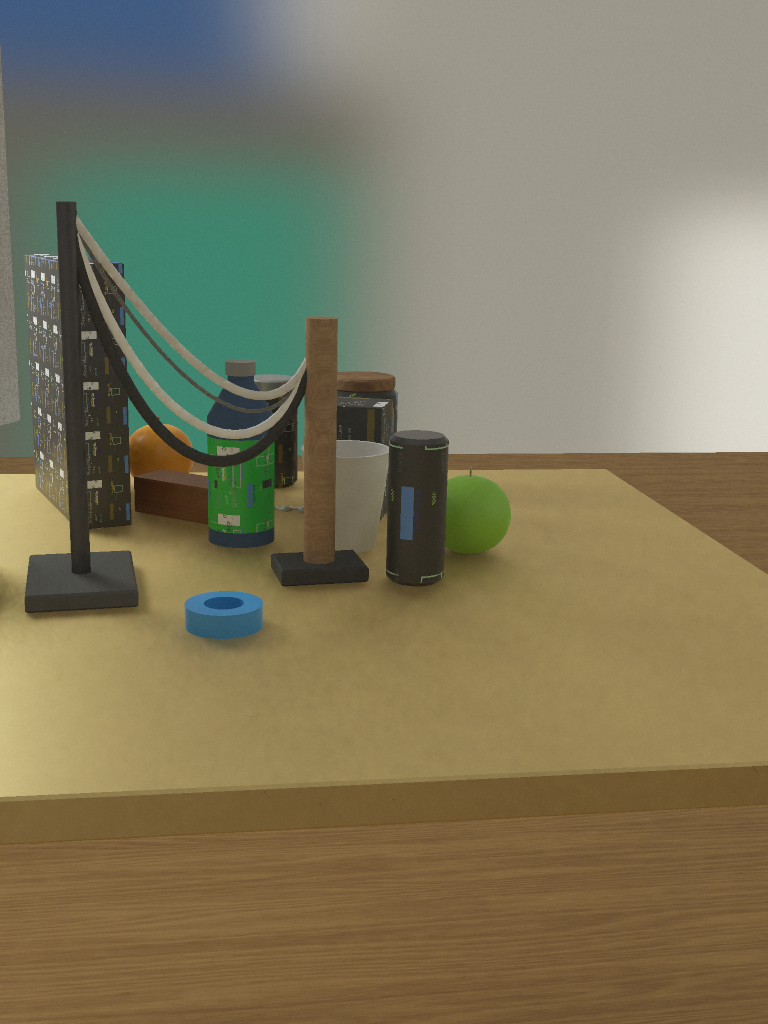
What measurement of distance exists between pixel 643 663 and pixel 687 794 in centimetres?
17.3

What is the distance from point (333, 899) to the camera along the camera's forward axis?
2.057 metres

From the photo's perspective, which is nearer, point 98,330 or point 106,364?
point 98,330

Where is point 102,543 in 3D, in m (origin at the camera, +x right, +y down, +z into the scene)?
(-0.279, 0.031, 1.178)

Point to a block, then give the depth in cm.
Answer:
(172, 495), 127.3 cm

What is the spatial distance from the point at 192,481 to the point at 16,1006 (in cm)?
96.9

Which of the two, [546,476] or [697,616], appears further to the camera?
[546,476]

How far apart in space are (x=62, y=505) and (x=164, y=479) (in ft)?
0.368

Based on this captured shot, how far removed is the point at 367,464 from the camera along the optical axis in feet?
3.725

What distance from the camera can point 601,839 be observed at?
89.62 inches

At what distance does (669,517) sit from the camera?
1333 millimetres

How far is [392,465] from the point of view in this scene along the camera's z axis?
1.048 meters

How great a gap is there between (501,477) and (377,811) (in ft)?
2.808

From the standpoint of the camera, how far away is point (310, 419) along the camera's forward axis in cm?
104.4

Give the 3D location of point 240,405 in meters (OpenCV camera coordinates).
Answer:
(-0.139, -0.103, 1.147)

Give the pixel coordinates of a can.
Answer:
(416, 507)

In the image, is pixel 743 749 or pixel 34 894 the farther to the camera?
pixel 34 894

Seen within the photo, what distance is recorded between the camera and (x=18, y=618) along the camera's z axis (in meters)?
0.960

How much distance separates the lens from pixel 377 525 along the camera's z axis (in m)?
1.178
